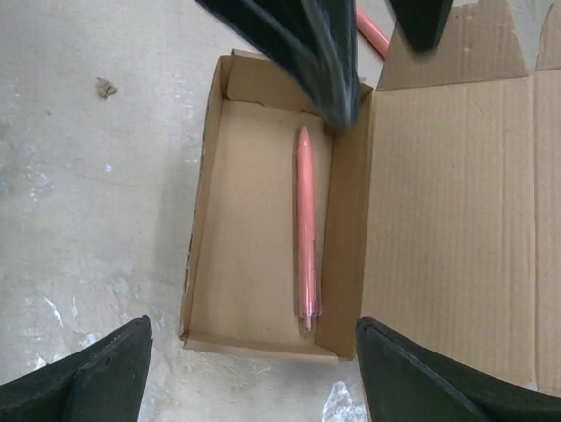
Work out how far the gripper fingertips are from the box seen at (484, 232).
6.1 inches
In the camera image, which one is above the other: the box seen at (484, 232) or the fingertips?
the box seen at (484, 232)
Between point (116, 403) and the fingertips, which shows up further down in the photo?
point (116, 403)
